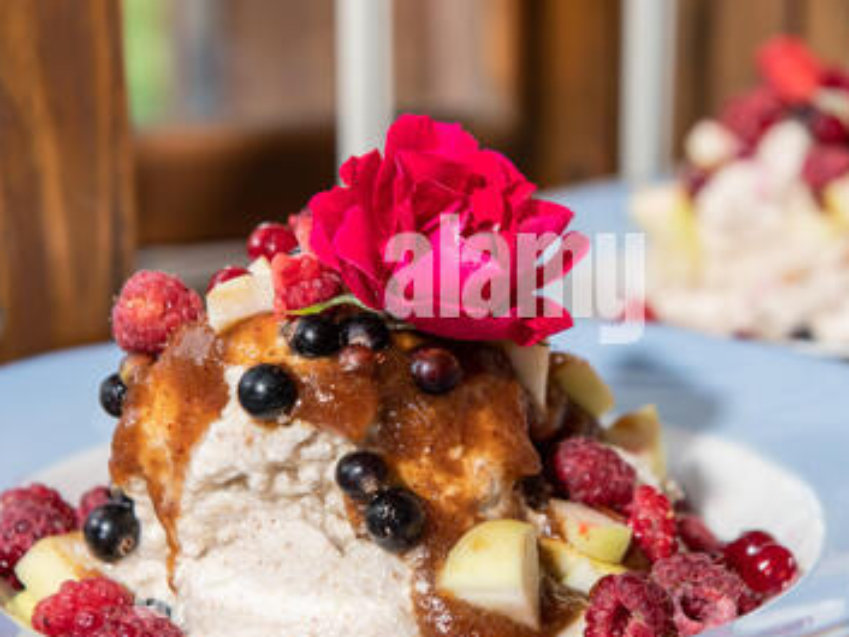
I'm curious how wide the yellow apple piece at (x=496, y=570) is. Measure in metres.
The yellow apple piece at (x=496, y=570) measures 0.020 m across.
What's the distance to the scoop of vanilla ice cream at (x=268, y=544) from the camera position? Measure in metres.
Looking through the camera, the scoop of vanilla ice cream at (x=268, y=544) is about 0.415 m away.
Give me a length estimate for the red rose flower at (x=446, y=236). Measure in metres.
Physically, the red rose flower at (x=446, y=236) is about 0.051 m in length.
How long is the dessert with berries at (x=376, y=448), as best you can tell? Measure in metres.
From one end to the other, the dessert with berries at (x=376, y=448) is roughly 0.152 m.
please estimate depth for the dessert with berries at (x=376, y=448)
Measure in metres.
The z-distance from the camera to the dessert with berries at (x=376, y=448) is 0.412 m.
